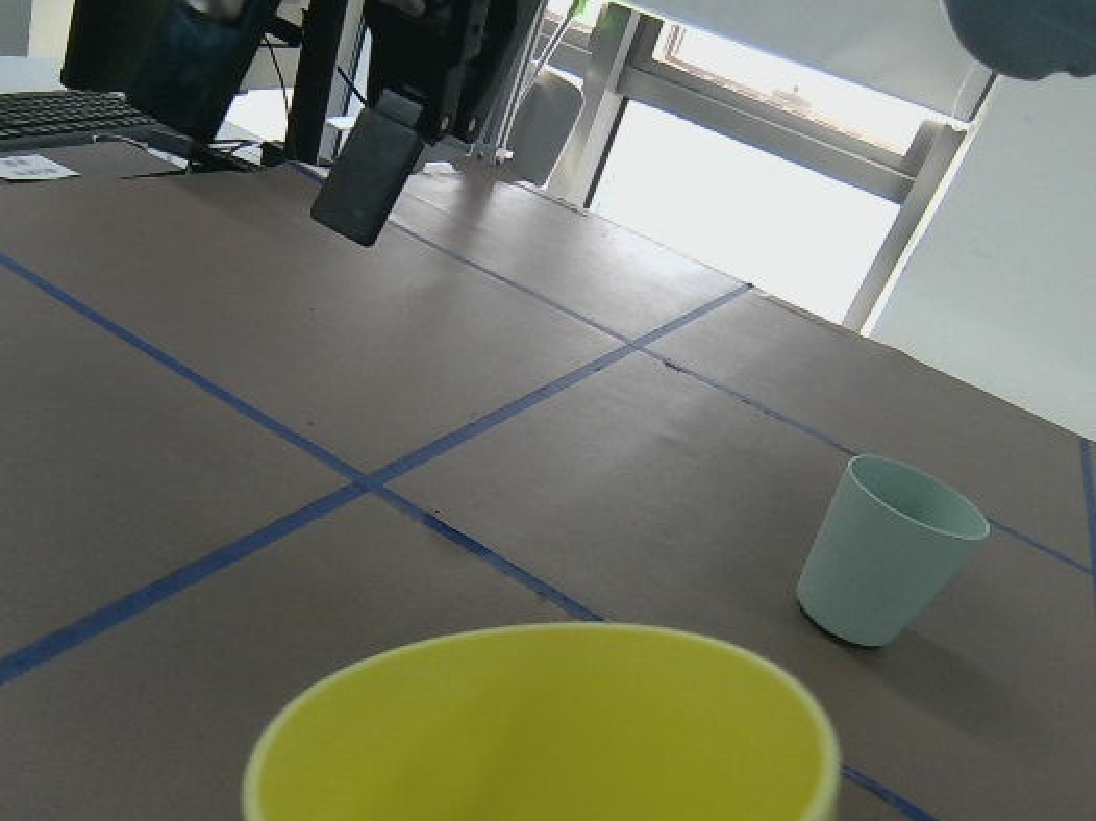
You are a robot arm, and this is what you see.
Where would the green cup near [897, 532] land, top or bottom, once the image is given a quarter-turn clockwise? Answer: bottom
If the picture were flipped upside down, would the yellow cup near [546, 805] be above the green cup near [897, 532]? Answer: yes
Slicing the image top to bottom at a point between the yellow cup near [546, 805] and the green cup near [897, 532], would the yellow cup near [546, 805] be in the right or left half? Answer: left
For the yellow cup near [546, 805] and the green cup near [897, 532] to be equally far from the camera by moving only the green cup near [897, 532], should the green cup near [897, 532] go away from the camera or toward the camera? Answer: toward the camera
If a function returns true when its first argument is nearer the camera, does `check(the green cup near [897, 532], the yellow cup near [546, 805])` return true? Answer: no
